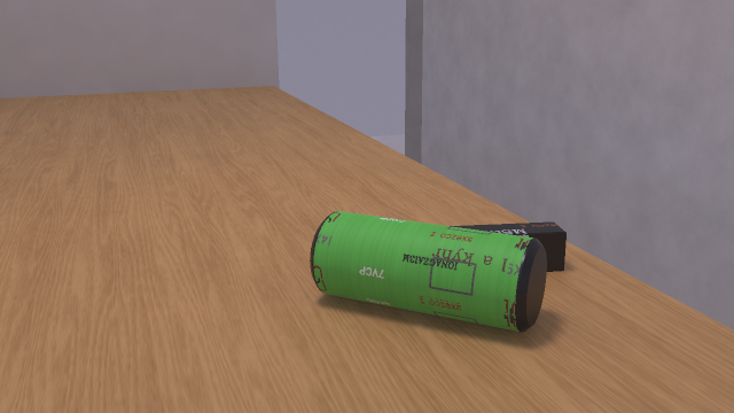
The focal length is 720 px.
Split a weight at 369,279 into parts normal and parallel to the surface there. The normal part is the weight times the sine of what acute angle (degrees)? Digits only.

5

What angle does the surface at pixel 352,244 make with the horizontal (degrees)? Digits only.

54

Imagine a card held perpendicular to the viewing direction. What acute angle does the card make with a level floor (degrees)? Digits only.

74

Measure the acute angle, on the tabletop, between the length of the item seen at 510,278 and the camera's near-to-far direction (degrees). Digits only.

63

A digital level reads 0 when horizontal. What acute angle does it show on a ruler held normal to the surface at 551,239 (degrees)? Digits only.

2

